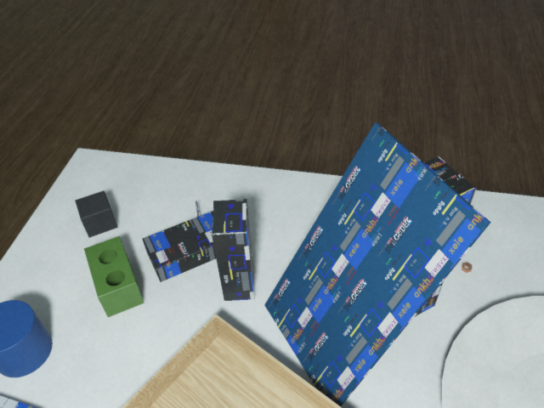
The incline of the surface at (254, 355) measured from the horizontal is 89°.
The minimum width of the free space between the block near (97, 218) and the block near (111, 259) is 5 cm.
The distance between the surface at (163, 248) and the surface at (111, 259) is 5 cm.
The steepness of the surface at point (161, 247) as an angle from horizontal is 0°.
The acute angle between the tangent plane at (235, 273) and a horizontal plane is 90°.
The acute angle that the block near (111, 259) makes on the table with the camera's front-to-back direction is 23°.
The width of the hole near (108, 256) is 2 cm.
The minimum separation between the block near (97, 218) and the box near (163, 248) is 5 cm.
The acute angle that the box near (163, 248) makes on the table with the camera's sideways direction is 27°.
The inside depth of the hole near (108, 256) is 1 cm.
